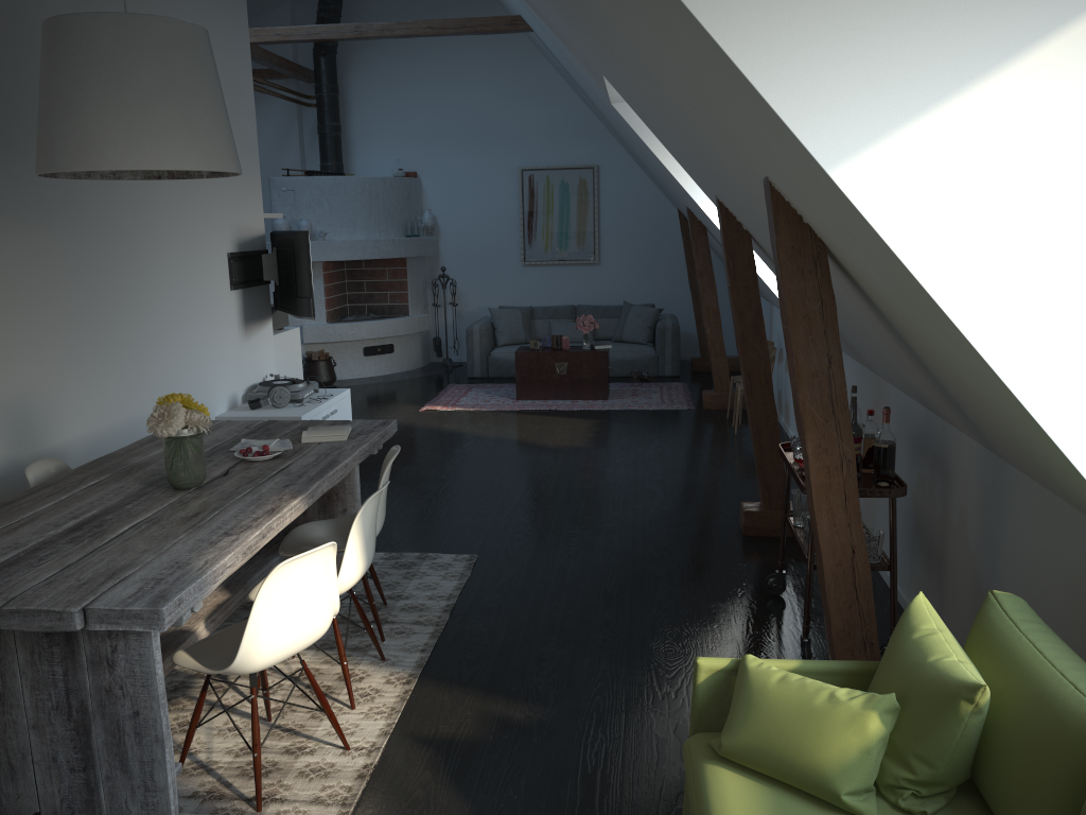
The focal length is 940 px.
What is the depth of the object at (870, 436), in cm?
385.4
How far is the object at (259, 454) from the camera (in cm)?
405.4
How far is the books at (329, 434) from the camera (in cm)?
443.0
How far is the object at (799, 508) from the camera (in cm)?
415.7
